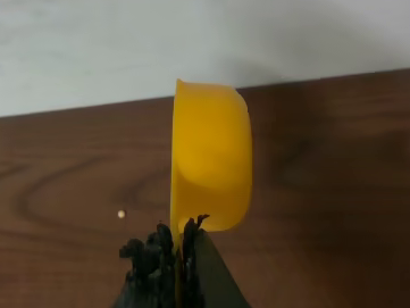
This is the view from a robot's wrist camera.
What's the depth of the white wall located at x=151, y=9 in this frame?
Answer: 284 mm
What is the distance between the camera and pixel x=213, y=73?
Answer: 351 mm
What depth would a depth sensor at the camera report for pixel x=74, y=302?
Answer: 295 mm
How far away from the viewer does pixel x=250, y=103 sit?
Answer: 357 mm
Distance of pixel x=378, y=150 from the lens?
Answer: 315 mm
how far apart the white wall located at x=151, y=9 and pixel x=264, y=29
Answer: 95 mm
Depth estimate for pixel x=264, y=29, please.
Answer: 307 mm
